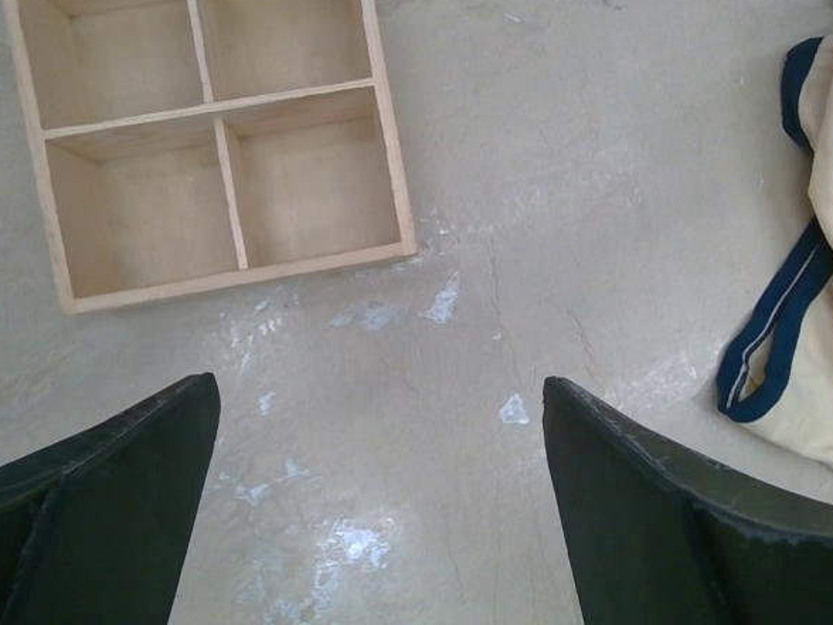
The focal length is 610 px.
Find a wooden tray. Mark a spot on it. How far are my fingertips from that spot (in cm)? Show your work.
Where the fingertips would meet: at (378, 389), depth ≈ 14.8 cm
Wooden tray: at (261, 150), depth ≈ 32.3 cm
Forward = object depth - fingertip depth = 32.3 - 14.8 = 17.5 cm
Right of the fingertips ≈ -7.0 cm
Down from the fingertips ≈ -9.7 cm
Total distance = √(forward² + right² + down²) = √(17.5² + (-7.0)² + (-9.7)²) = 21.2 cm
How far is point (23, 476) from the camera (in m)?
0.085
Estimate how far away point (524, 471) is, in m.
0.336
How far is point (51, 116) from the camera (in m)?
0.276
